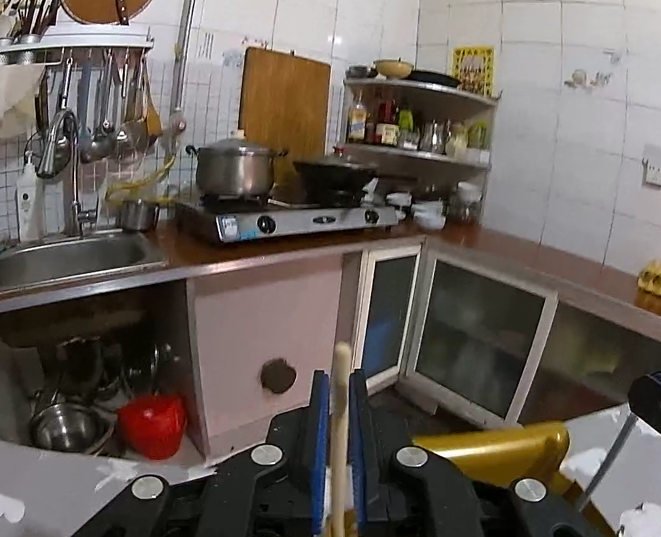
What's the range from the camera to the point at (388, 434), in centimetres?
The point at (388, 434) appears at a camera distance of 8.8 cm.
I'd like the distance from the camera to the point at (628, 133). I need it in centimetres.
The point at (628, 133) is at a depth of 118.7 cm.
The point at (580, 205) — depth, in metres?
The camera is separated from the point at (580, 205) by 1.426 m.
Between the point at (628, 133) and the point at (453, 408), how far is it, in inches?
A straight line from the point at (453, 408) to the point at (628, 133) would be 55.4 in long.
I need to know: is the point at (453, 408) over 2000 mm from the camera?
No.
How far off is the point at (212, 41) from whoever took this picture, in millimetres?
The distance between the lens and the point at (212, 41) is 1217 mm.
